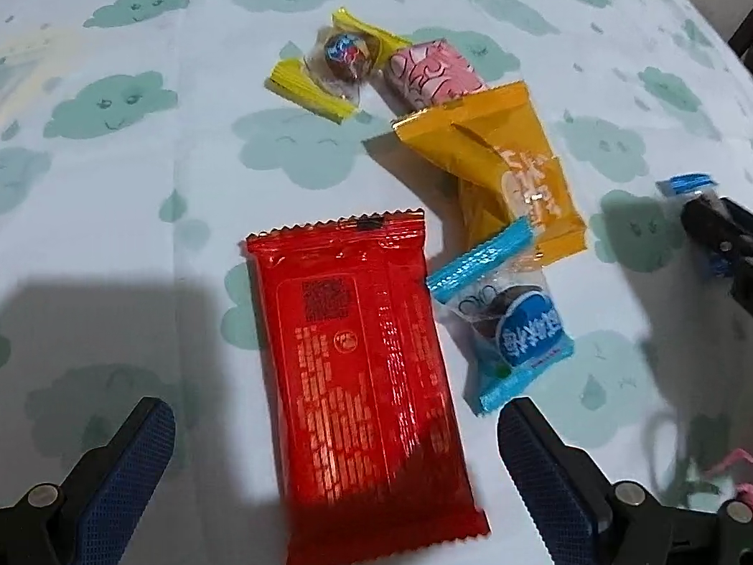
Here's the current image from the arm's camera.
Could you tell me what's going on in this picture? Several wrapped snacks or sweets lie on a white cloth printed with pale green smiling clouds and drops. A shiny red packet sits at the front, with a yellow-orange packet, a clear wrapper with blue ends, a pink wrapper and a clear wrapper with yellow ends beyond it. Two dark gripper fingers reach in from the bottom, and a small blue-ended item is beside something dark at the right edge.
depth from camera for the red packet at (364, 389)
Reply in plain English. Looking through the camera, the red packet at (364, 389) is about 5.0 in away.
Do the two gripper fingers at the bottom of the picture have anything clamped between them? No, they're open and not clamped on anything
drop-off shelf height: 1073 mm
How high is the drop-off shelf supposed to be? The drop-off shelf height is 1073 mm.
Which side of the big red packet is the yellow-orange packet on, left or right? Right
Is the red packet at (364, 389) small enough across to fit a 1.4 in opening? No
